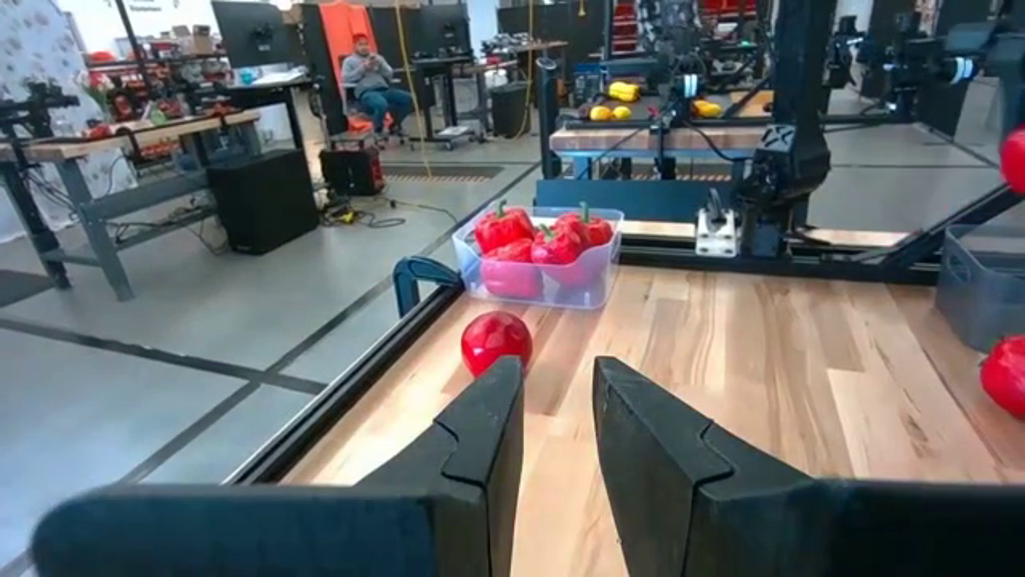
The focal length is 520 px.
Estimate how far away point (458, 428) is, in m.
0.07
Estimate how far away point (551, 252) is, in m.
0.59
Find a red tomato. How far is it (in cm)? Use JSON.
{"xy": [497, 335], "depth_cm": 47.6}
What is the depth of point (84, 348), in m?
2.40
